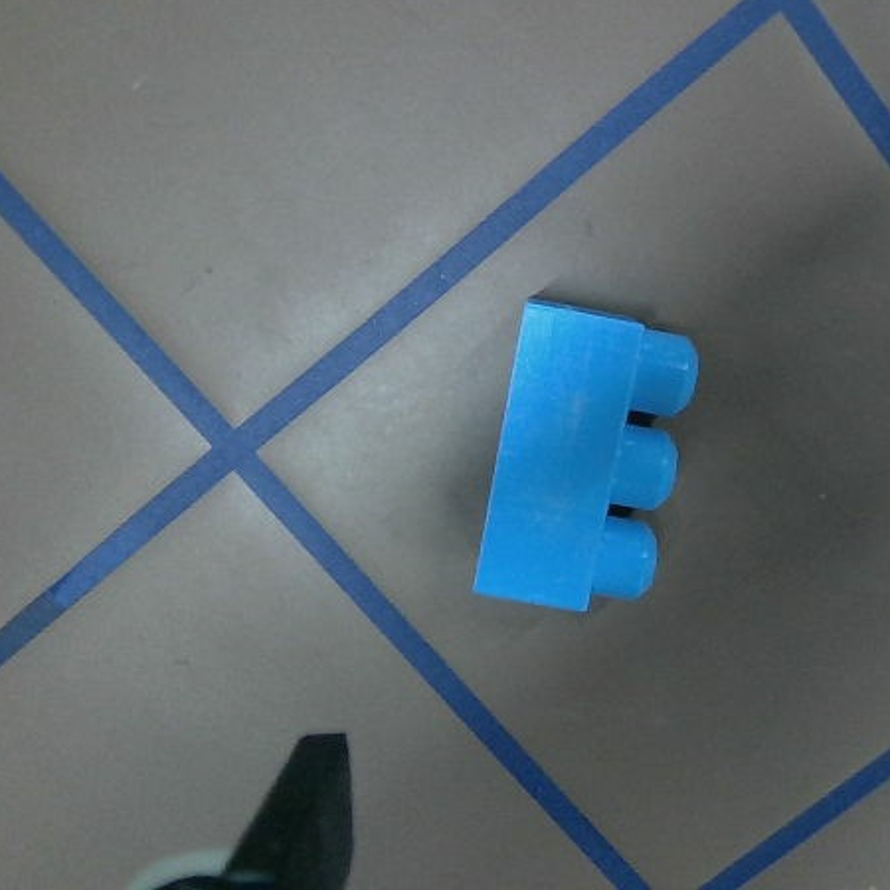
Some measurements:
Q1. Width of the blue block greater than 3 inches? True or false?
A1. false

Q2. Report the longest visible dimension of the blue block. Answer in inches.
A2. 3.7

